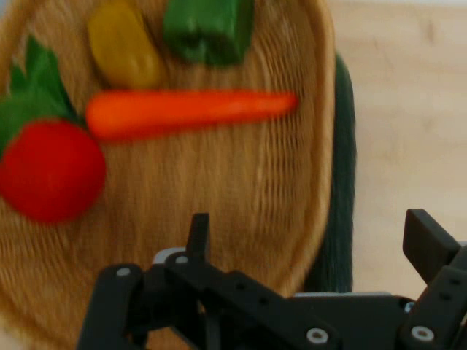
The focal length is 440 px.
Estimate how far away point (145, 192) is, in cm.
37.3
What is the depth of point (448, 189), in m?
0.363
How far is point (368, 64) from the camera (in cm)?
39.8
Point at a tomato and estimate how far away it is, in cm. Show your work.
Pixel: (51, 171)
Opposite edges: (24, 215), (82, 128)
Size in the image = √((82 − 24)² + (215 − 128)²) = 105 px
Actual size ≈ 8.1 cm
Depth = focal length × actual size ÷ size in the image = 440 × 8.1 ÷ 105 = 33.9 cm
